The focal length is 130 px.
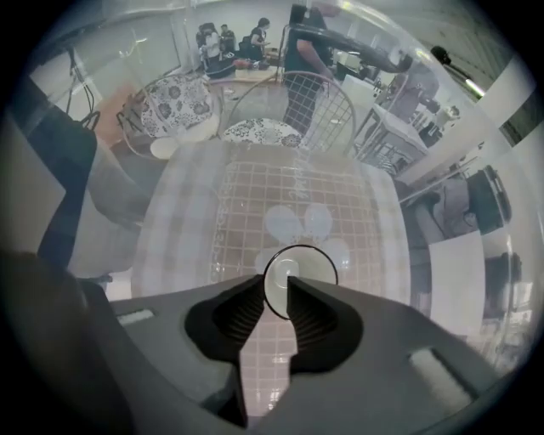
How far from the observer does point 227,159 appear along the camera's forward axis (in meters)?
0.270

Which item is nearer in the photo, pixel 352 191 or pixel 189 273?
pixel 189 273

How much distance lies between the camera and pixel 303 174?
0.275 metres

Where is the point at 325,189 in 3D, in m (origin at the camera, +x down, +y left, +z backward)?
(-0.054, -0.110, -0.268)

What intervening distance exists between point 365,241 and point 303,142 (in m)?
0.497

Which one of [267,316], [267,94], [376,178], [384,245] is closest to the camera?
[267,316]

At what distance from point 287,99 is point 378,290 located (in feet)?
2.443

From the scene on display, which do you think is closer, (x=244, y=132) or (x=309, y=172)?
(x=309, y=172)

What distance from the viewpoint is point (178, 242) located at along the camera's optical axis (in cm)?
20.2

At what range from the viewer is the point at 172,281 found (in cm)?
17.6

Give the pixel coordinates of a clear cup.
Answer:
(297, 269)

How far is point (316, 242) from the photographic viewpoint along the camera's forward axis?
0.748ft

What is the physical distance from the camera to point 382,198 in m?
0.279

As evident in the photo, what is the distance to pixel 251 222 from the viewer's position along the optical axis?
9.04 inches

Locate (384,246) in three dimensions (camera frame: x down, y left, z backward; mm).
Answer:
(75, -250, -236)

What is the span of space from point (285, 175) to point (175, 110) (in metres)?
0.791

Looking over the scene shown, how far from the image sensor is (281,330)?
0.170 m

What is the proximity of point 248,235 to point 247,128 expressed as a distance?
0.533 metres
